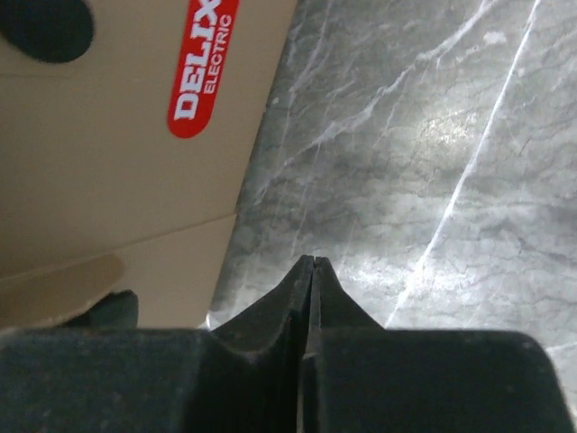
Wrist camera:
[INFO] camera-nearest of point (135, 79) and point (194, 147): point (135, 79)
[INFO] far object point (506, 364) vs point (212, 60): point (212, 60)
[INFO] depth reading for the red label located at (200, 63): 0.171 m
[INFO] point (506, 364) distance from the red label located at (200, 63): 0.170 m
[INFO] further back: point (32, 213) or point (359, 232): point (359, 232)
